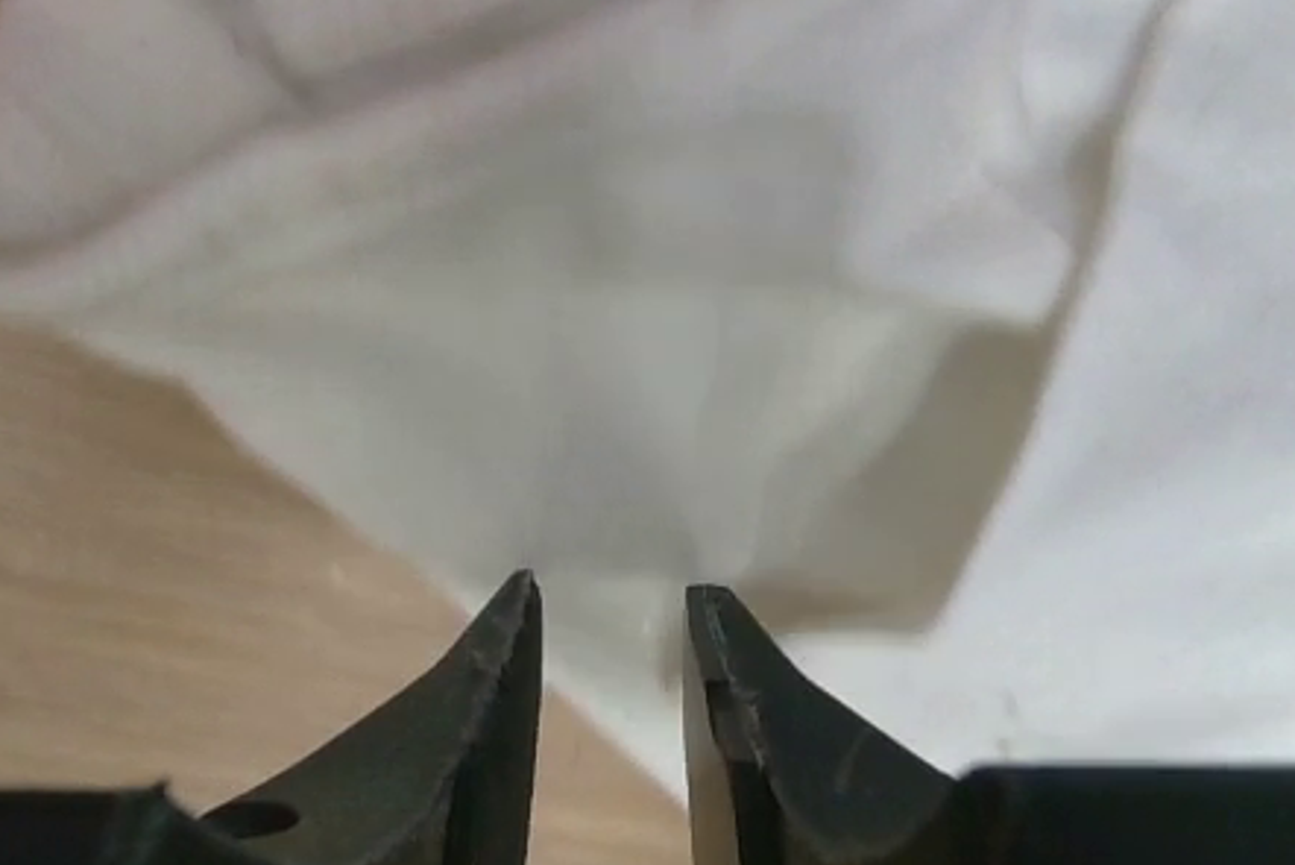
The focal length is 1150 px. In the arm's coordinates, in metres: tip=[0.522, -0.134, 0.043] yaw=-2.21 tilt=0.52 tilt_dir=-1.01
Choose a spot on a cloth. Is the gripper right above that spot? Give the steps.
Cloth: pixel (971, 206)
Spot straight below the gripper: (595, 547)
Offset right in the picture ≈ 0.048 m
Offset up in the picture ≈ 0.047 m
Picture right, in the arm's axes = (cos(yaw), sin(yaw)) = (cos(-2.21), sin(-2.21)) = (-0.597, -0.803)
Picture up, in the arm's axes = (-sin(yaw), cos(yaw)) = (0.803, -0.597)
Move = offset right · picture right + offset up · picture up = 0.048 · (-0.597, -0.803) + 0.047 · (0.803, -0.597) = (0.009, -0.067) m
New position = tip + move = (0.522, -0.134) + (0.009, -0.067) = (0.531, -0.201) m
Distance to move = √(0.009² + (-0.067)²) = 0.068 m
Lined up (within 0.02 m)? 0.068 ≥ 0.02, so no
